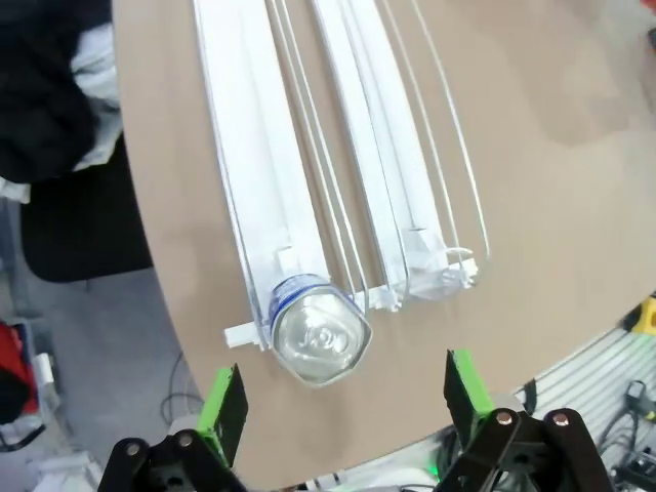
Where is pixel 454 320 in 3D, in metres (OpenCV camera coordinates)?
(0.122, 0.056, 0.360)

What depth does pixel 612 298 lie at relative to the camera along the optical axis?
1.356ft

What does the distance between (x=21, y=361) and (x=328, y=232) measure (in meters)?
1.21

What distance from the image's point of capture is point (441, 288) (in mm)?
340

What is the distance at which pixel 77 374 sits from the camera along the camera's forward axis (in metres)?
1.09

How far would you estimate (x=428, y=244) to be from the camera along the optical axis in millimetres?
299

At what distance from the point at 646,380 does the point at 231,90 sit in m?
1.01

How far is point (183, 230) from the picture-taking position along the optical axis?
0.30 meters

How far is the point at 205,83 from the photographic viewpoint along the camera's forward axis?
0.30 m

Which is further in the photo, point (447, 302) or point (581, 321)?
point (581, 321)

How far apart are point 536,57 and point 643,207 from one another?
0.28 metres

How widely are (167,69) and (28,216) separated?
672 mm

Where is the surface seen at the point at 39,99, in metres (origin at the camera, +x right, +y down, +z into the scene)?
(-0.552, -0.309, 0.483)

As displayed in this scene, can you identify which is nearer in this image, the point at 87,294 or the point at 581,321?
the point at 581,321

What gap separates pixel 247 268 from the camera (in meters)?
0.31

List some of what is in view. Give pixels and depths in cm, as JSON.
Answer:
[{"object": "dispenser", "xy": [257, 154], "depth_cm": 31.0}]

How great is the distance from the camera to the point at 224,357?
1.038 feet

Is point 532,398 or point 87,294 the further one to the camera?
point 87,294
